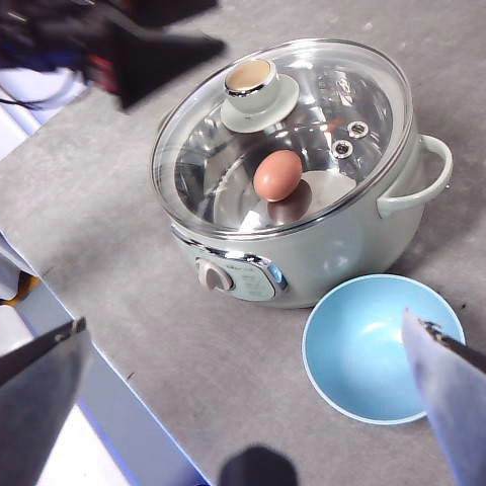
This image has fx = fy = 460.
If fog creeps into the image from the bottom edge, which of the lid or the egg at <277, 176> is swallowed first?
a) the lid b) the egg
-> b
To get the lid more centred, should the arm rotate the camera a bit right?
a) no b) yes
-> b
